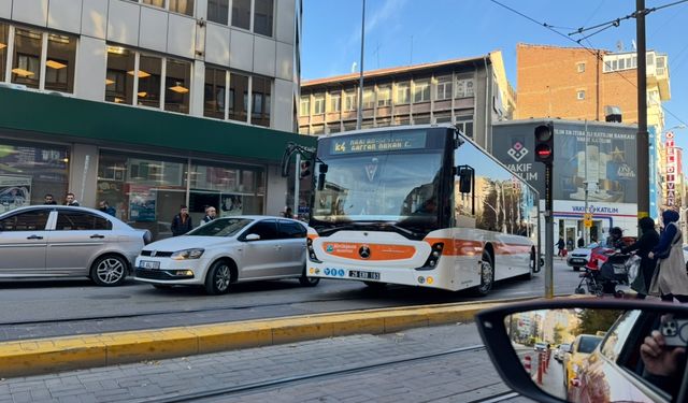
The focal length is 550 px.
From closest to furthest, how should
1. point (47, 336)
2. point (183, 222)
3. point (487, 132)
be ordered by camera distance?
1. point (47, 336)
2. point (183, 222)
3. point (487, 132)

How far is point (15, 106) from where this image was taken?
1449 centimetres

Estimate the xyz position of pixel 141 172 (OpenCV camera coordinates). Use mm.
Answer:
(-6624, -949, 18141)

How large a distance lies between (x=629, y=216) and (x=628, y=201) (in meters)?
1.25

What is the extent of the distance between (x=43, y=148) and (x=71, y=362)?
13.2 m

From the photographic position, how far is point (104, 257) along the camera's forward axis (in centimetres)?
1134

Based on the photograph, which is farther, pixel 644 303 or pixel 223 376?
pixel 223 376

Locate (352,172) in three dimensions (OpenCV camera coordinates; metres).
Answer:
(0.14, -0.52, 9.93)

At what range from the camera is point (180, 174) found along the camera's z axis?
18969 mm

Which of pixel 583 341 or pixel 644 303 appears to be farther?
pixel 583 341

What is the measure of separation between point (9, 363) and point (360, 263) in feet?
18.6

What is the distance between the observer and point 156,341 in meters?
5.71

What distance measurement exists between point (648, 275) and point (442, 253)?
12.0 feet

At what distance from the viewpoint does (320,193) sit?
10.3 m

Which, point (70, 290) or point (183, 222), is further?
point (183, 222)

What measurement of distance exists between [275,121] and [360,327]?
14920mm

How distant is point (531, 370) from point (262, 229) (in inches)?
378

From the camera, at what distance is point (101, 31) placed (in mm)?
17406

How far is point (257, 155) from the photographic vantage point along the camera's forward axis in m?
19.3

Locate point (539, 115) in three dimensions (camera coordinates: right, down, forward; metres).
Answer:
(21.76, -9.59, 61.88)

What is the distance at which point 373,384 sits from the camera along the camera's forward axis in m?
5.11

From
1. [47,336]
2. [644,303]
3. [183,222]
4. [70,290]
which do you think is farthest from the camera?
[183,222]

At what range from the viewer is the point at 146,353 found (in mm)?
5625
